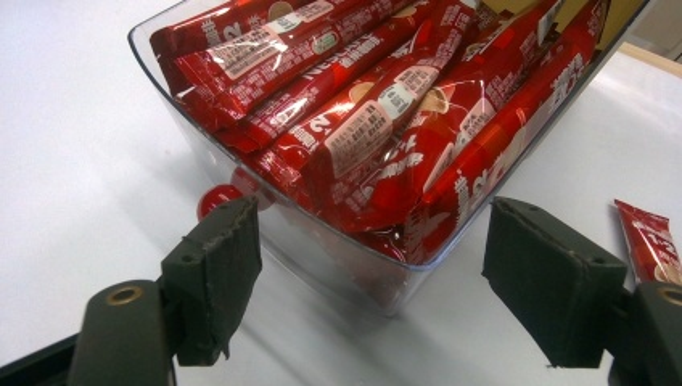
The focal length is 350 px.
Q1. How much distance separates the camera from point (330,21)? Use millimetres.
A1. 139

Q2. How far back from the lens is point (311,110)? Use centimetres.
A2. 12.4

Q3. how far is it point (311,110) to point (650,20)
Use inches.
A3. 62.6

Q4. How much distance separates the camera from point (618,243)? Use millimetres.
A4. 169

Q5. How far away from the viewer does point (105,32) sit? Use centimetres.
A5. 21.4

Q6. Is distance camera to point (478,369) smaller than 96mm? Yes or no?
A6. No

